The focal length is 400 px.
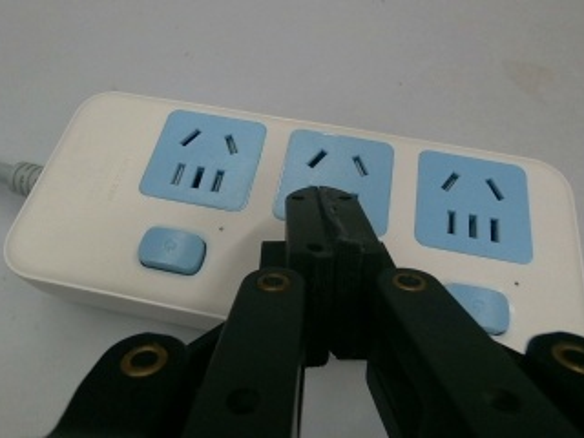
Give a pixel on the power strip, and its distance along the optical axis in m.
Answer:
[114,172], 0.124 m

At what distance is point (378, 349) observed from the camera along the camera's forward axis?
7.7 cm

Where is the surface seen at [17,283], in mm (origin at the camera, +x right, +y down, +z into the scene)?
(-97, 23, 138)

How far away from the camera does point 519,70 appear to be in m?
0.19

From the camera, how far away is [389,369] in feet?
0.24

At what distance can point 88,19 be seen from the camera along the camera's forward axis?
199 millimetres

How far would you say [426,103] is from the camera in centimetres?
17.9

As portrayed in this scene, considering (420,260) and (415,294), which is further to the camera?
(420,260)

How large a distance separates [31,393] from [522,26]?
26.4 centimetres

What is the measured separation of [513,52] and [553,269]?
131 mm

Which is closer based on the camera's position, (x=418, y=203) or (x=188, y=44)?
(x=418, y=203)

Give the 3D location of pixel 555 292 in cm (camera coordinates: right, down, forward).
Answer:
(7.3, 2.1, 11.0)

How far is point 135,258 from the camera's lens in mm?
112

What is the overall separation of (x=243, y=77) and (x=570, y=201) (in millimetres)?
139

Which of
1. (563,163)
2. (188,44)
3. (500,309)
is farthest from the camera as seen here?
(188,44)

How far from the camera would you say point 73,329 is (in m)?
0.13

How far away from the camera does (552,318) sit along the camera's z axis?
0.11m

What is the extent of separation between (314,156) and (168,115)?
0.170 ft
